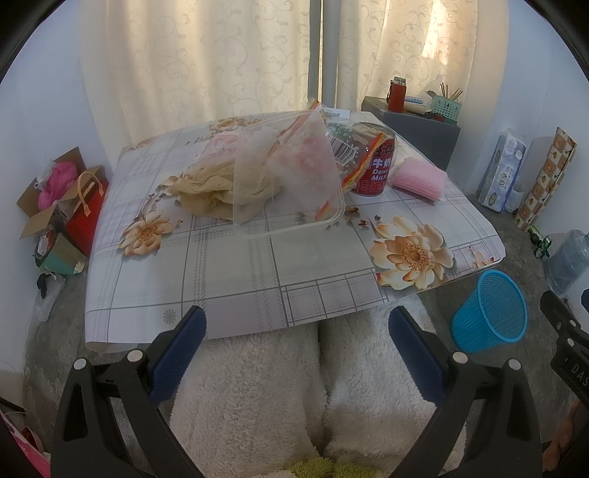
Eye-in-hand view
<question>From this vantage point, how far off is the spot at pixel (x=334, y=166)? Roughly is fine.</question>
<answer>Around 251 millimeters</answer>
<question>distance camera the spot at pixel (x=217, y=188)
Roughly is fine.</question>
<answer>Around 268 millimeters</answer>
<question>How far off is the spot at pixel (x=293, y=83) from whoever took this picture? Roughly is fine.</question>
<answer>Around 968 millimeters</answer>
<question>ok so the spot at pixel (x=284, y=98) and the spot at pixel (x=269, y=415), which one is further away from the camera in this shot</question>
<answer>The spot at pixel (x=284, y=98)</answer>
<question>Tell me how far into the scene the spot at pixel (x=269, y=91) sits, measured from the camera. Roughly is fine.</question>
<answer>Around 976 millimeters</answer>
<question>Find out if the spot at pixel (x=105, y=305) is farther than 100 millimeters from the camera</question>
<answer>Yes</answer>
